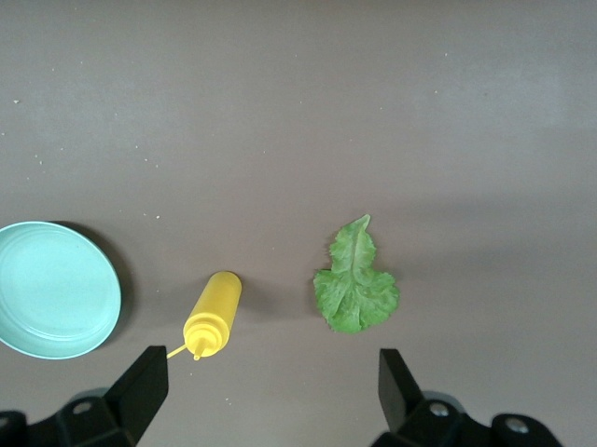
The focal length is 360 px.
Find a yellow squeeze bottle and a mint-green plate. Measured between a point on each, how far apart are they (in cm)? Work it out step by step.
Yellow squeeze bottle: at (206, 331), depth ≈ 35.8 cm
Mint-green plate: at (59, 281), depth ≈ 49.9 cm
Offset across the image ≈ 24.5 cm
Depth offset = 49.9 - 35.8 = 14.1 cm
Distance = √(offset across the image² + depth offset²) = √(24.5² + 14.1²) = 28.3 cm
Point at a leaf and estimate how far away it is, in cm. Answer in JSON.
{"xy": [357, 297], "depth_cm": 50.3}
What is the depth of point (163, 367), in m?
0.14
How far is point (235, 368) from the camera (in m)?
0.54
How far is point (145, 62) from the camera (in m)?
0.44
